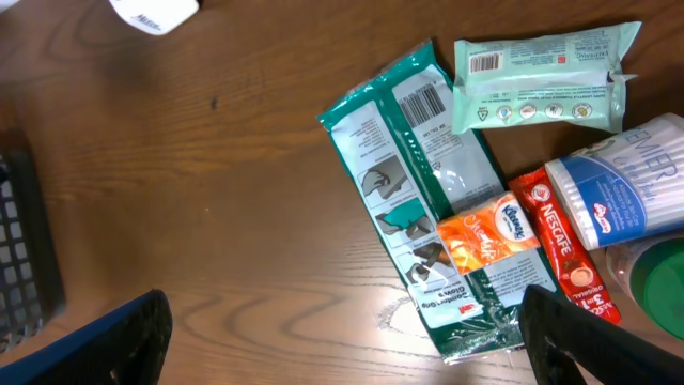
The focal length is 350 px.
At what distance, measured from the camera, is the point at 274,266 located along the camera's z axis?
0.451 metres

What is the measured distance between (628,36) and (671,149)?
0.102m

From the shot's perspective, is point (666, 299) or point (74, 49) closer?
point (666, 299)

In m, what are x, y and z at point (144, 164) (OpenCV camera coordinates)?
(-0.293, -0.040, 0.522)

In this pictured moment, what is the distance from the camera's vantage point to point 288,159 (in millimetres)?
421

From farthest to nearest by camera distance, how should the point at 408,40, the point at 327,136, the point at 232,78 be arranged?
the point at 232,78 > the point at 327,136 > the point at 408,40

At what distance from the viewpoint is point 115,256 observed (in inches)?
22.77

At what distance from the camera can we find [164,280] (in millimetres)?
539

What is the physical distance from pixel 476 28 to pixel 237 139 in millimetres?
299

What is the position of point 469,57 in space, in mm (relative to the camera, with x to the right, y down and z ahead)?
(119, -121, 312)

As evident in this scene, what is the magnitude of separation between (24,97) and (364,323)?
71.6 cm

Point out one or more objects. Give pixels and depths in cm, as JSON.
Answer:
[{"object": "pale green wipes packet", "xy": [540, 86], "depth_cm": 28.2}, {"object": "green pack", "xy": [428, 203], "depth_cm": 34.4}, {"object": "orange sachet", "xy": [486, 229], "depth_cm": 30.1}, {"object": "red coffee stick", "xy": [561, 246], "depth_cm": 30.4}, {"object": "blue-and-white tube", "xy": [625, 193], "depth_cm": 23.1}]

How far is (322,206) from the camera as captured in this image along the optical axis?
16.19 inches

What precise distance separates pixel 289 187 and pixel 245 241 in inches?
4.08

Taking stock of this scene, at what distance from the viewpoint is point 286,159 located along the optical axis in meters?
0.422

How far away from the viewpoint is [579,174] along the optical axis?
9.76 inches

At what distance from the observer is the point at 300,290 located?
1.443ft

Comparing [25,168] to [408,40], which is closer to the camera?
[408,40]
